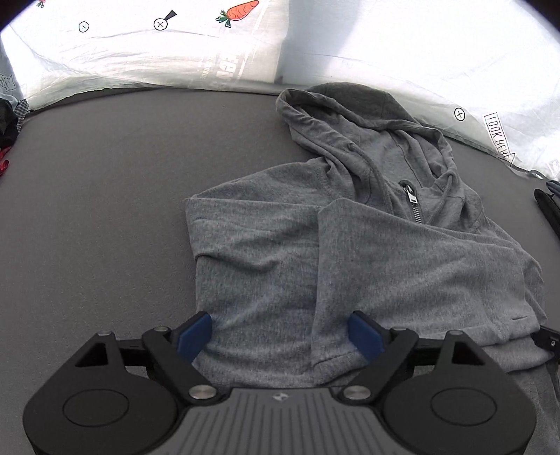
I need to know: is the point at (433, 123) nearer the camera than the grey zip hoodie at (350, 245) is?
No.
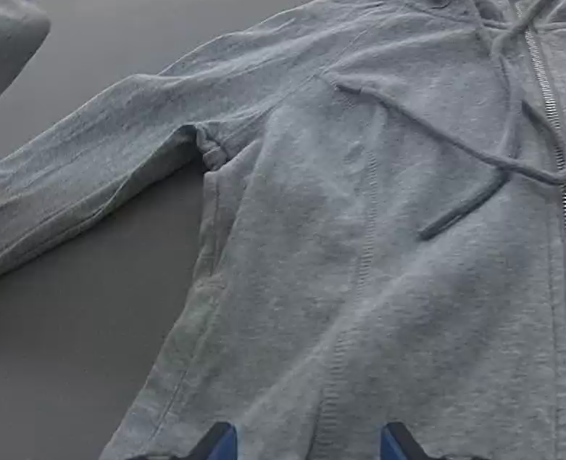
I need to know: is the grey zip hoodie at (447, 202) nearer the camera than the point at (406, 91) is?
Yes.
